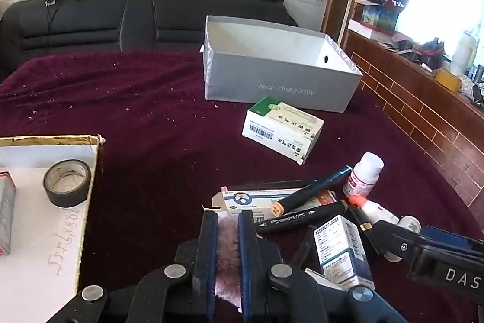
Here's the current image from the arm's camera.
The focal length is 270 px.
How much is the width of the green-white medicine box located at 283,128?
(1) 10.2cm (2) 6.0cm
(1)

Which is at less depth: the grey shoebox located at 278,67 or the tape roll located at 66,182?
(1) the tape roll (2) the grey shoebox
(1)

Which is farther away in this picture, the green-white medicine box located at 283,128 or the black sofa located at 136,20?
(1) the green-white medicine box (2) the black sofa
(2)

